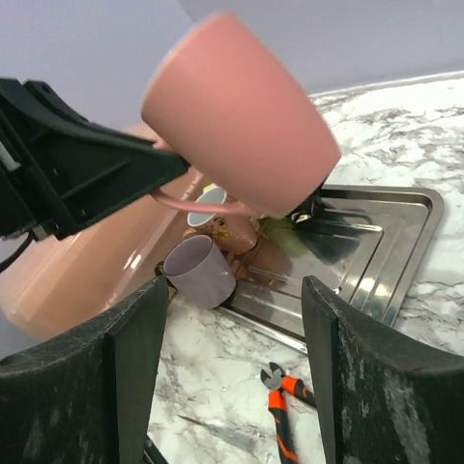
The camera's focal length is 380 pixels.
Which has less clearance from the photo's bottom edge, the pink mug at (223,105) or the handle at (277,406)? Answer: the handle
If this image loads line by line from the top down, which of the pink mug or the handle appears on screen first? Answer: the pink mug
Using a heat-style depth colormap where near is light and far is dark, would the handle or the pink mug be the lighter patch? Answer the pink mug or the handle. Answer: the pink mug
